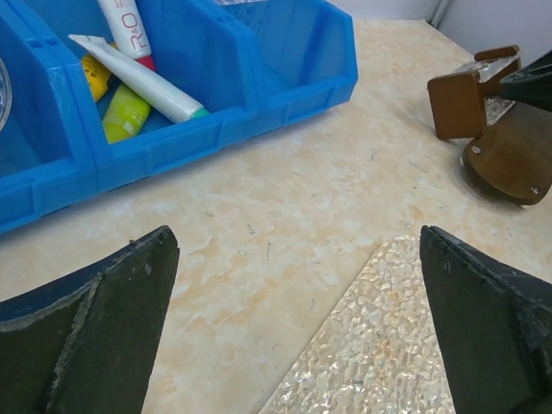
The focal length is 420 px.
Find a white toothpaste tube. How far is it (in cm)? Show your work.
Position in the image: (125, 21)
Edge pixels: (105, 15), (134, 1)
Size in the image = √((134 - 105)² + (15 - 1)²) = 32 px
Actual size ≈ 3.2 cm
Depth = focal length × actual size / size in the image = 420 × 3.2 / 32 = 42.0 cm
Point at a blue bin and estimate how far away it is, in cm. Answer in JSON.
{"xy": [32, 175], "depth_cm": 26.6}
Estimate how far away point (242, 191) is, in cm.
38.2
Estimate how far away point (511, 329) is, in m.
0.09
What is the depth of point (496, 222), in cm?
44.5
